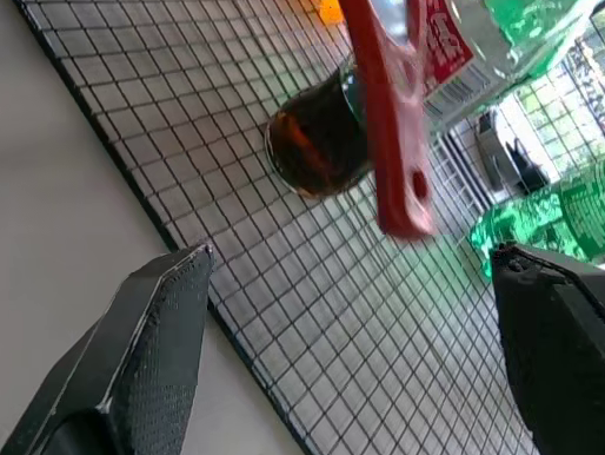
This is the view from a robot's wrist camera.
Q1. Is the point at x=510, y=137 less than 18 cm out from the lens?
A1. No

Q2. I need to know: is the point at x=552, y=13 over 7 cm from the camera?
A2. Yes

Q3. Is the point at x=425, y=416 located more distant from the camera compared to the point at x=265, y=351?
A3. Yes

Q4. Say the depth of the point at x=443, y=415.
A4. 24.2 cm

